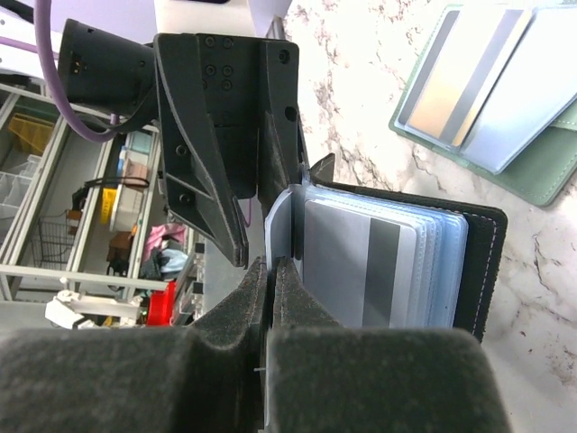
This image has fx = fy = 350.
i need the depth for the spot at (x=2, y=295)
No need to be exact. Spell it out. Two hundred eight centimetres
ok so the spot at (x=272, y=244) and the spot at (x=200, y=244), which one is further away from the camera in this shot The spot at (x=200, y=244)
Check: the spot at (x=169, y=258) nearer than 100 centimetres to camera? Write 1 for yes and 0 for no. 0
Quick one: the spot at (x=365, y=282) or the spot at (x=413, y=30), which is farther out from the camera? The spot at (x=413, y=30)
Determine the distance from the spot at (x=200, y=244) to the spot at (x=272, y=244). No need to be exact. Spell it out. Eighty-five centimetres
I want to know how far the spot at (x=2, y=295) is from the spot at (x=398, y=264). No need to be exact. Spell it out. Two hundred sixty-six centimetres
